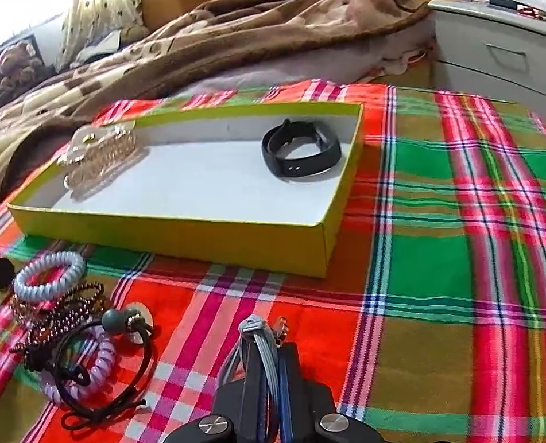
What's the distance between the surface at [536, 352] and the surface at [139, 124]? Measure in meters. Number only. 0.372
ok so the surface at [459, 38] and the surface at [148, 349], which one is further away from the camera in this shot surface at [459, 38]
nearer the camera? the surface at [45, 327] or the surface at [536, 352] surface at [536, 352]
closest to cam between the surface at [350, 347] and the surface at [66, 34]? surface at [350, 347]
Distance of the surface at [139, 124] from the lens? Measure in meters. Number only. 0.338
